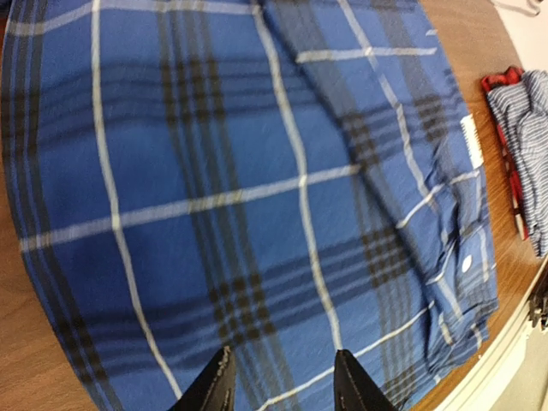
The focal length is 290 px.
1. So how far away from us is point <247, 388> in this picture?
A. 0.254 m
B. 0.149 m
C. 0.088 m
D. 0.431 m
B
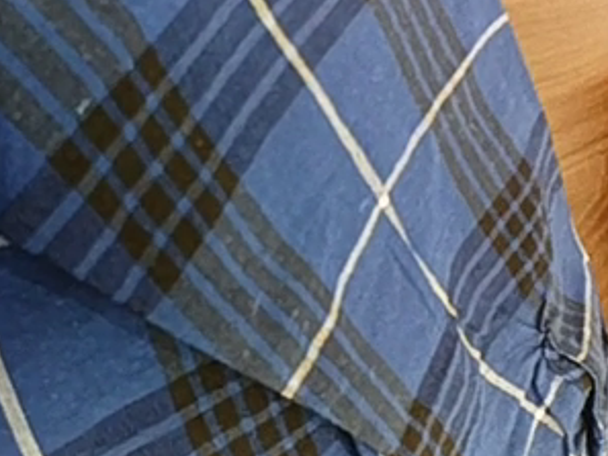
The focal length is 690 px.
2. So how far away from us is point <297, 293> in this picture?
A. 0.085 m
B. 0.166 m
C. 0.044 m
B
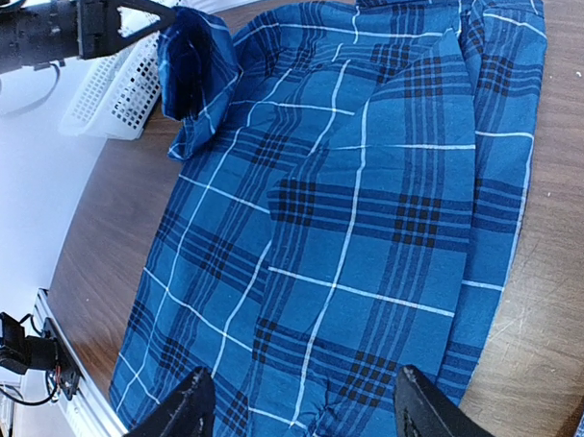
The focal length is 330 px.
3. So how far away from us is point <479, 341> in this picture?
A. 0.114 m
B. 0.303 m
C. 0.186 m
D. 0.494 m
C
